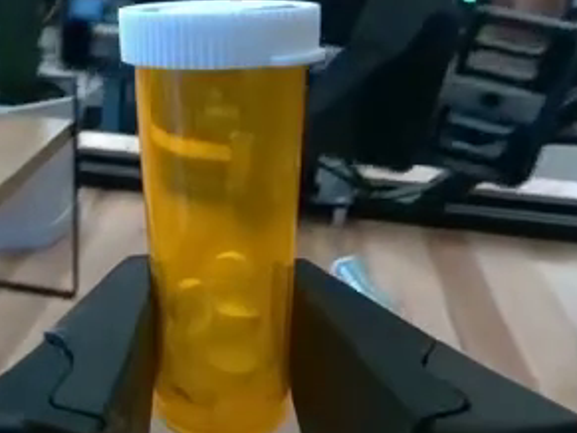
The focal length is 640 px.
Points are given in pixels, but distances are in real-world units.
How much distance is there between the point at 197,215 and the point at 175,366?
0.023m

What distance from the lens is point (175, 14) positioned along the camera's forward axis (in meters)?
0.075

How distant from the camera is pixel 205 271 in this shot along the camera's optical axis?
8.8 cm

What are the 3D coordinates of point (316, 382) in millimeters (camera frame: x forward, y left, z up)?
(90, -3, -22)

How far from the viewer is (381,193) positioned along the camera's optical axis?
690 mm

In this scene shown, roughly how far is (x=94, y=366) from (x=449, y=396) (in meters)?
0.036

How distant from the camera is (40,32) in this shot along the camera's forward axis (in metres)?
0.501

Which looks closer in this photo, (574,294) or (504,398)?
(504,398)

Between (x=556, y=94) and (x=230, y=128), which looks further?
(x=556, y=94)

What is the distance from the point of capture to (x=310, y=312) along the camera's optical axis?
91 millimetres

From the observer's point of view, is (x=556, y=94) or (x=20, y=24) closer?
(x=556, y=94)

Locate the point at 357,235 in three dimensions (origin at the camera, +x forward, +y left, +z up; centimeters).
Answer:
(65.6, -6.5, -1.8)

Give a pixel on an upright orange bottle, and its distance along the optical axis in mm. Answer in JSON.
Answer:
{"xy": [221, 215], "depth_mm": 85}

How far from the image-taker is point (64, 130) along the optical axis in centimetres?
42.0

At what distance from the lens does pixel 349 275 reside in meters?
0.543

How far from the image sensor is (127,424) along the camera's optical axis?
65 millimetres

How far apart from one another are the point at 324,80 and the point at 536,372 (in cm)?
37.1

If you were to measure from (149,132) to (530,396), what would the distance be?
0.053 metres
